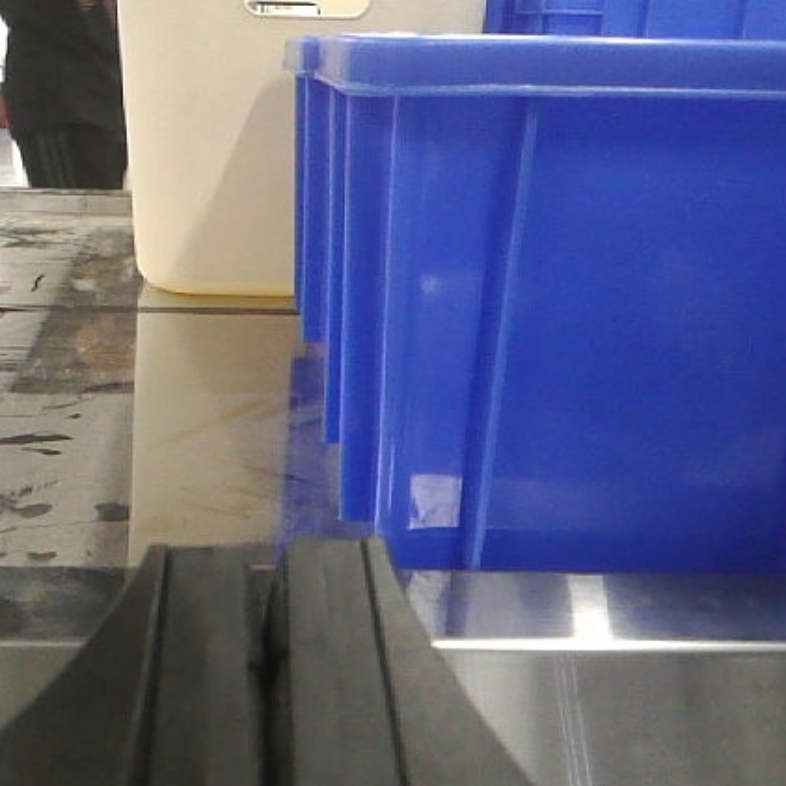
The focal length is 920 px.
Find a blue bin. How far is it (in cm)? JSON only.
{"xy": [609, 267], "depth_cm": 25.6}
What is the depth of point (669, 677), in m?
0.246
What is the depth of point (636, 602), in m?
0.266
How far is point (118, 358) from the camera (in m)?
0.508
